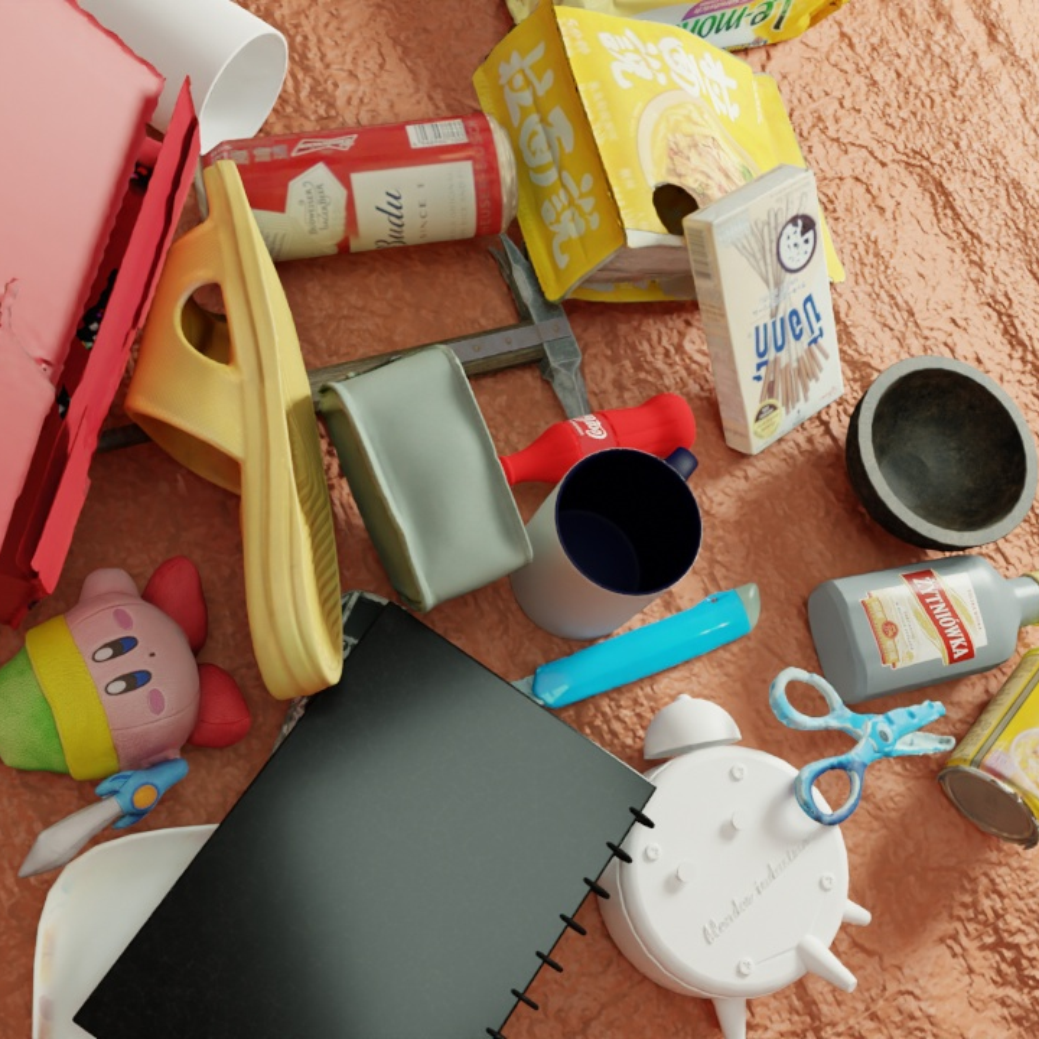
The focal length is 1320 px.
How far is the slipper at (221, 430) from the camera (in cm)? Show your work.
Edge pixels: (207, 168), (333, 682)
True span across the view ~ 25.4 cm
Apparent span = sqrt((333 - 207)**2 + (682 - 168)**2) = 529 px
Distance from the camera = focal length * true span / apparent span = 1320 * 25.4 / 529 = 63.4 cm
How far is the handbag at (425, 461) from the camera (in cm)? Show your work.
Edge pixels: (386, 363), (474, 591)
True span across the view ~ 12.3 cm
Apparent span = sqrt((474 - 386)**2 + (591 - 363)**2) = 244 px
Distance from the camera = focal length * true span / apparent span = 1320 * 12.3 / 244 = 66.5 cm
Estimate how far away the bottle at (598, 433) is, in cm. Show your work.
Edge pixels: (502, 469), (693, 417)
True span across the view ~ 11.0 cm
Apparent span = sqrt((693 - 502)**2 + (469 - 417)**2) = 198 px
Distance from the camera = focal length * true span / apparent span = 1320 * 11.0 / 198 = 73.3 cm
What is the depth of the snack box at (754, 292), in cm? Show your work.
Edge pixels: (747, 183), (795, 428)
True span across the view ~ 14.5 cm
Apparent span = sqrt((795 - 747)**2 + (428 - 183)**2) = 250 px
Distance from the camera = focal length * true span / apparent span = 1320 * 14.5 / 250 = 76.6 cm
